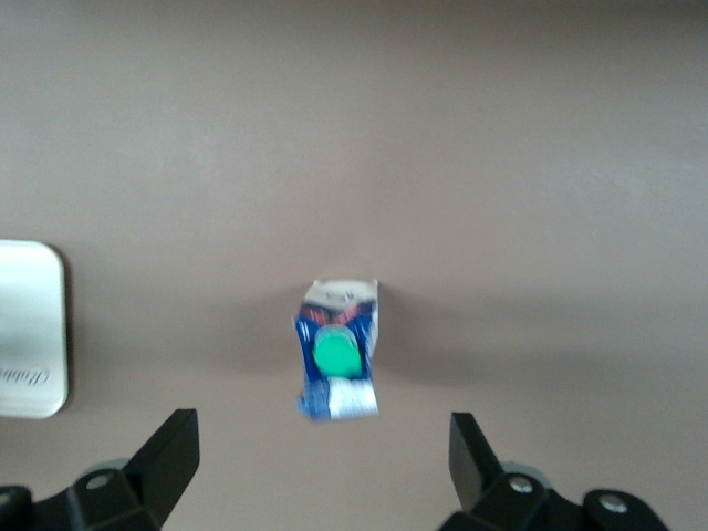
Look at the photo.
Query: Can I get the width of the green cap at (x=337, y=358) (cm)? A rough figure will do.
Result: 3 centimetres.
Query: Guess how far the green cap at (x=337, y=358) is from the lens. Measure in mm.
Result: 306 millimetres.
